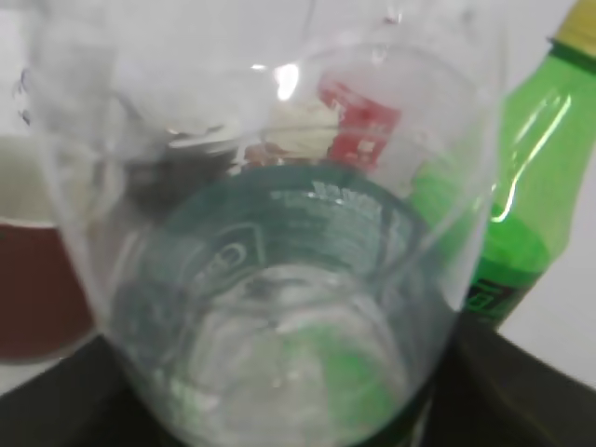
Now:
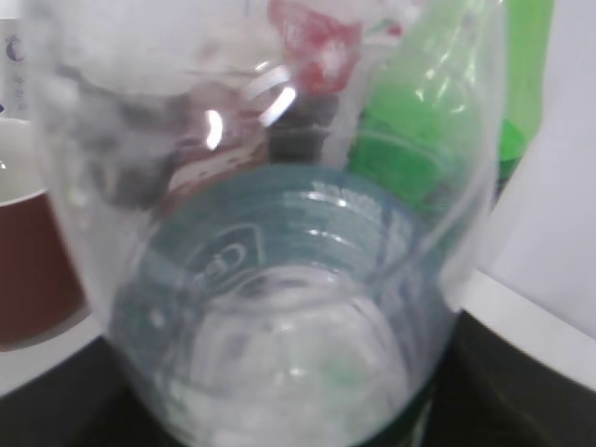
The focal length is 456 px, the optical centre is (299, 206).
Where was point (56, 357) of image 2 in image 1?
hidden
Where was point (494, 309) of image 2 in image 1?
hidden
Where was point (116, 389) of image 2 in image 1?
on the gripper
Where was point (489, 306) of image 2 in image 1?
hidden
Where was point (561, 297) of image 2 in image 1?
hidden
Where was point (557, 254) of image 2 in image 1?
[560, 350]
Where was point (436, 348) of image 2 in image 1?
on the gripper
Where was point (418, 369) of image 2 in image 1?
on the gripper
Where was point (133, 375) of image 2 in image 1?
on the gripper
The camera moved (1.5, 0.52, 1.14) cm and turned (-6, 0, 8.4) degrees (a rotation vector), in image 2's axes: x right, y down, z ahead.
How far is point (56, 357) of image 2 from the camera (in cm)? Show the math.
In image 1: hidden, so can't triangulate
Depth by eye ≈ 21.7 cm
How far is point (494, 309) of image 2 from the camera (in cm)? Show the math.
In image 1: hidden, so can't triangulate
Depth by eye ≈ 31.5 cm
